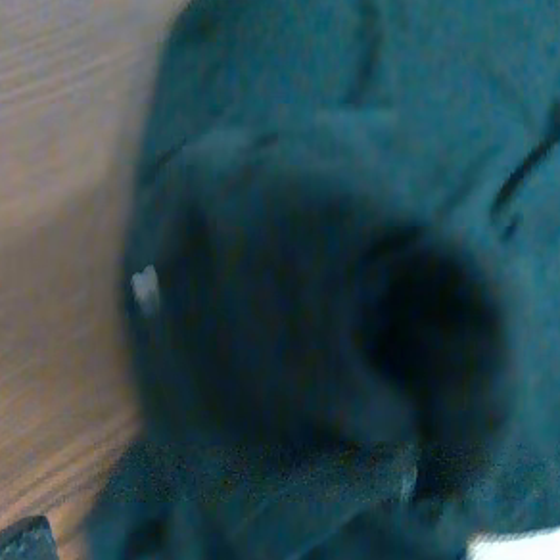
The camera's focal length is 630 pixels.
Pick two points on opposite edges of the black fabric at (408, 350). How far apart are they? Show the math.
Real size ≈ 28.2 cm
Opposite edges: (171, 35), (543, 528)
Apparent size = √((543 - 171)² + (528 - 35)²) = 618 px
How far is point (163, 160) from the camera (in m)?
0.270
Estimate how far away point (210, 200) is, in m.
0.177
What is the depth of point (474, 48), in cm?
37.1
